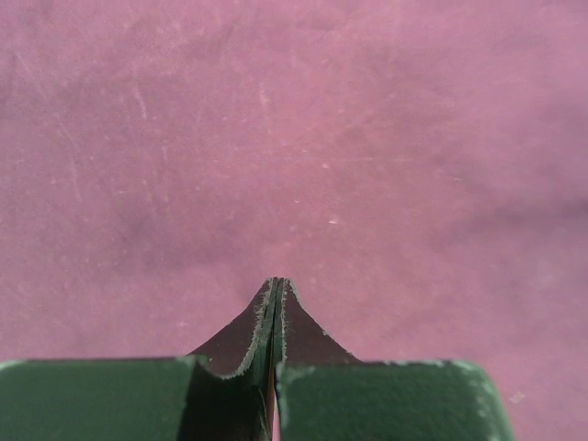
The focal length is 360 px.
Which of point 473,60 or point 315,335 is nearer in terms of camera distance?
point 315,335

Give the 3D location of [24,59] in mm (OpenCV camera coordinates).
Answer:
(-117, -70, 150)

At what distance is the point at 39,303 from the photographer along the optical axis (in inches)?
7.18

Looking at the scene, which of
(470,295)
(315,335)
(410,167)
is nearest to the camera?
(315,335)

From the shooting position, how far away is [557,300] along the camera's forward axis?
0.736 feet

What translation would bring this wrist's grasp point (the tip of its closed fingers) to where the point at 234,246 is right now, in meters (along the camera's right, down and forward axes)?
(-0.026, -0.012, 0.040)

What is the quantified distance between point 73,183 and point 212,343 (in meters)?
0.130

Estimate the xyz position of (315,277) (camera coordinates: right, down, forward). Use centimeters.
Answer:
(0.9, 3.0, 19.9)

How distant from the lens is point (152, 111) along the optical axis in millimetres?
163

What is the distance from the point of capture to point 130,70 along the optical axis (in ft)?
0.514

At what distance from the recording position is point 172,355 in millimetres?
202

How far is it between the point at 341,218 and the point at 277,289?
0.075 meters

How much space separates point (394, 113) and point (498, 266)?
11.3 cm

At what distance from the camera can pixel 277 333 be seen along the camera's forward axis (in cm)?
9.0

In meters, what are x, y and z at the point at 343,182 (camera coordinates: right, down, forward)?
(0.022, -0.021, 0.186)

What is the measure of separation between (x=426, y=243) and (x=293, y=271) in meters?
0.077

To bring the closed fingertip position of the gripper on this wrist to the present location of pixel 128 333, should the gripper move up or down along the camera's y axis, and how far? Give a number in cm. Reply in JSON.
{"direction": "down", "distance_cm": 3.6}

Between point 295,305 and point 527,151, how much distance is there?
0.536ft

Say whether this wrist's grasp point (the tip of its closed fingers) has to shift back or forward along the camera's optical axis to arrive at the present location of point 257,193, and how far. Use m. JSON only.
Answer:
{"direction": "forward", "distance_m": 0.033}

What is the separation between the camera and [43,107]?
0.513 ft

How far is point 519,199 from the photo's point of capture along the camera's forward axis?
0.201 metres

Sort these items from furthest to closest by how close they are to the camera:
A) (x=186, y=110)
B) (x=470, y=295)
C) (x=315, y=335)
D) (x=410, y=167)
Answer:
(x=470, y=295) > (x=410, y=167) > (x=186, y=110) > (x=315, y=335)

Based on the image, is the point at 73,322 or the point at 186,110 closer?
the point at 186,110

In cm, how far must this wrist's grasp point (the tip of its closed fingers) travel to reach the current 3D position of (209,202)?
6.0

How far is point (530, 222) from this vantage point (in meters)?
0.206

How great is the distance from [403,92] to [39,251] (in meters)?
0.196
